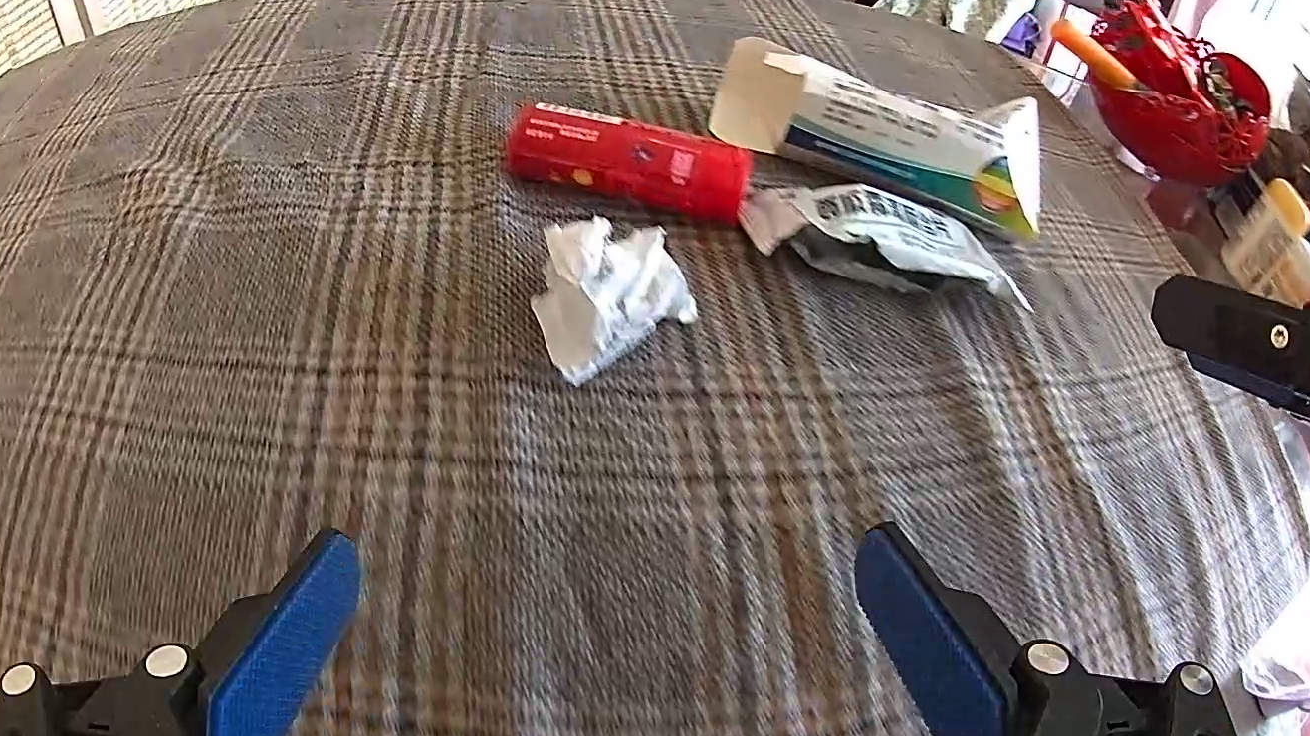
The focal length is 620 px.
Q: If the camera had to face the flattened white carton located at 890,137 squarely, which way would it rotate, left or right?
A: right
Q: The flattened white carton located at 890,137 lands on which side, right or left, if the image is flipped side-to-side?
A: left
